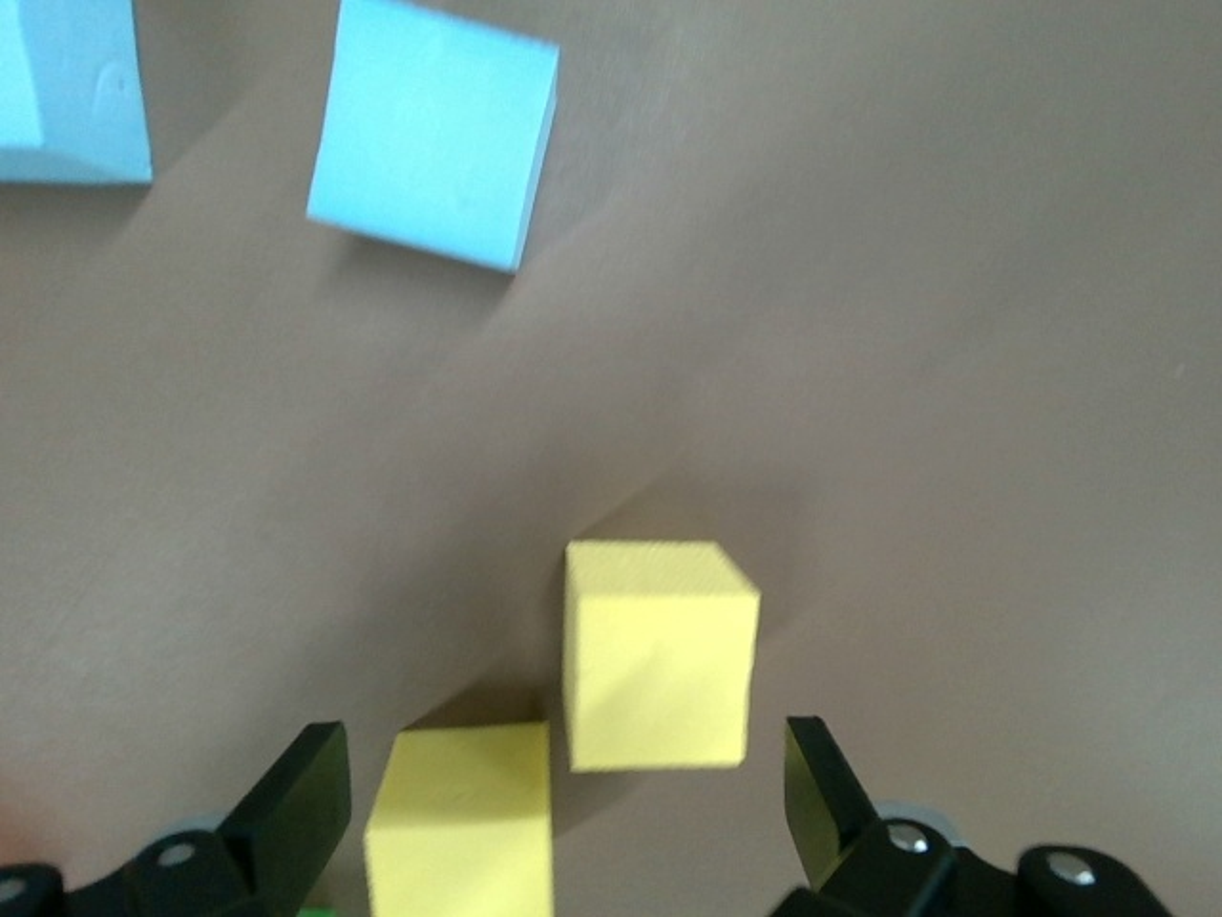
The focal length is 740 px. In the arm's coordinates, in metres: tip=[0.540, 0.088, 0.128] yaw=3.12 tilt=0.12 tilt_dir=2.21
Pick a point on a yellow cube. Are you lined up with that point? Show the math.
Yellow cube: at (659, 612)
Spot straight below the gripper: (560, 543)
Gap right in the image ≈ 0.031 m
Gap up in the image ≈ -0.006 m
Image right, in the arm's axes = (cos(yaw), sin(yaw)) = (cos(3.12), sin(3.12)) = (-1.000, 0.022)
Image up, in the arm's axes = (-sin(yaw), cos(yaw)) = (-0.022, -1.000)
Move = gap right · image right + gap up · image up = 0.031 · (-1.000, 0.022) + (-0.006) · (-0.022, -1.000) = (-0.031, 0.007) m
Target = tip + move = (0.540, 0.088) + (-0.031, 0.007) = (0.509, 0.095) m
Distance to move = √((-0.031)² + 0.007²) = 0.032 m
Lined up (within 0.02 m)? 0.032 ≥ 0.02, so no
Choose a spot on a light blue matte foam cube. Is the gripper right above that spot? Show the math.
Light blue matte foam cube: at (73, 128)
Spot straight below the gripper: (560, 543)
Gap right in the image ≈ -0.137 m
Gap up in the image ≈ 0.144 m
Image right, in the arm's axes = (cos(yaw), sin(yaw)) = (cos(3.12), sin(3.12)) = (-1.000, 0.022)
Image up, in the arm's axes = (-sin(yaw), cos(yaw)) = (-0.022, -1.000)
Move = gap right · image right + gap up · image up = -0.137 · (-1.000, 0.022) + 0.144 · (-0.022, -1.000) = (0.134, -0.147) m
Target = tip + move = (0.540, 0.088) + (0.134, -0.147) = (0.674, -0.059) m
Distance to move = √(0.134² + (-0.147)²) = 0.199 m
Lined up (within 0.02 m)? 0.199 ≥ 0.02, so no
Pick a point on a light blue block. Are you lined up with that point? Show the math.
Light blue block: at (443, 100)
Spot straight below the gripper: (560, 543)
Gap right in the image ≈ -0.029 m
Gap up in the image ≈ 0.149 m
Image right, in the arm's axes = (cos(yaw), sin(yaw)) = (cos(3.12), sin(3.12)) = (-1.000, 0.022)
Image up, in the arm's axes = (-sin(yaw), cos(yaw)) = (-0.022, -1.000)
Move = gap right · image right + gap up · image up = -0.029 · (-1.000, 0.022) + 0.149 · (-0.022, -1.000) = (0.026, -0.150) m
Target = tip + move = (0.540, 0.088) + (0.026, -0.150) = (0.566, -0.062) m
Distance to move = √(0.026² + (-0.150)²) = 0.152 m
Lined up (within 0.02 m)? 0.152 ≥ 0.02, so no
